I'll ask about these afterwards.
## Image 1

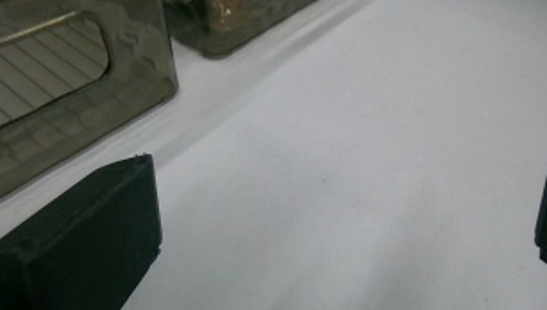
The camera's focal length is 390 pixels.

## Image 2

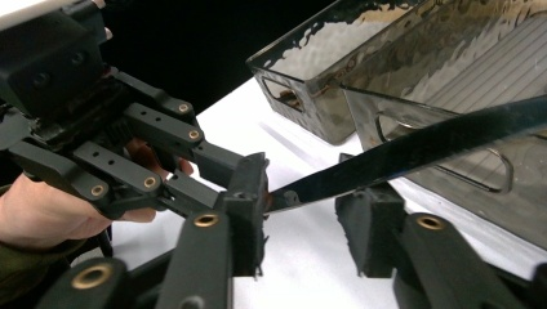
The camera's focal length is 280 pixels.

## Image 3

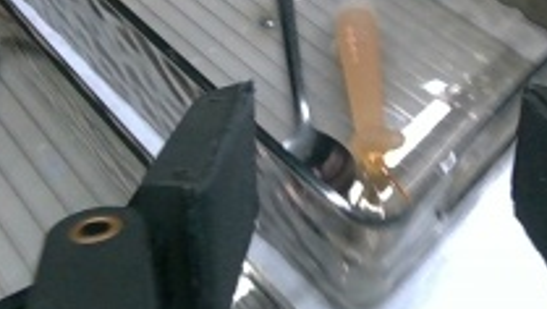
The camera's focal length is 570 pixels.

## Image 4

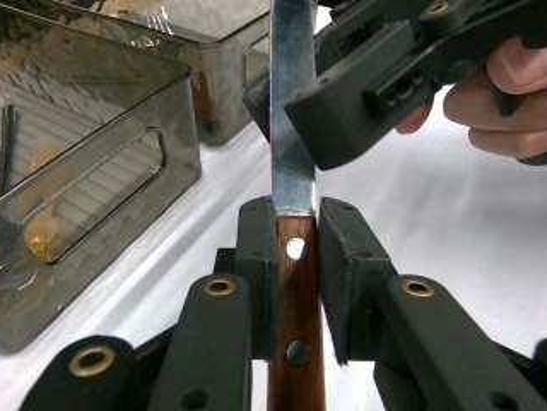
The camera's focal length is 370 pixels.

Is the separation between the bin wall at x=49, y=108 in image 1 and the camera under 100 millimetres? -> No
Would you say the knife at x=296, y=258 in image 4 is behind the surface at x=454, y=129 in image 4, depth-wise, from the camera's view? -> No
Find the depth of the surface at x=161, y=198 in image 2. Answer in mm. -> 129
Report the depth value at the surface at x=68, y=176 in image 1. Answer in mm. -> 178
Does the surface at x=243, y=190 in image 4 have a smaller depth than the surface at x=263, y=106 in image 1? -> No
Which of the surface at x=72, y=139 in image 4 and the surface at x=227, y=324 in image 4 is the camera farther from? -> surface at x=72, y=139 in image 4
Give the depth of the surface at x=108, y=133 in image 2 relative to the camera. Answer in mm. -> 156
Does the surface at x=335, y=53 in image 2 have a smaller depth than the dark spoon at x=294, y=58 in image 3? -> No
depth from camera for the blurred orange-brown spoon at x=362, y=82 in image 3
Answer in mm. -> 240
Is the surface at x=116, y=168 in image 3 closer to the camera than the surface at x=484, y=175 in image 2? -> No
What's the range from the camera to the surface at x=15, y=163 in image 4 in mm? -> 252
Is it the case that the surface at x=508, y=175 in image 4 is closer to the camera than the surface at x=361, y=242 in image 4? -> No
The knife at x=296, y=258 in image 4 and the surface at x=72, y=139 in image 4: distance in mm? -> 245
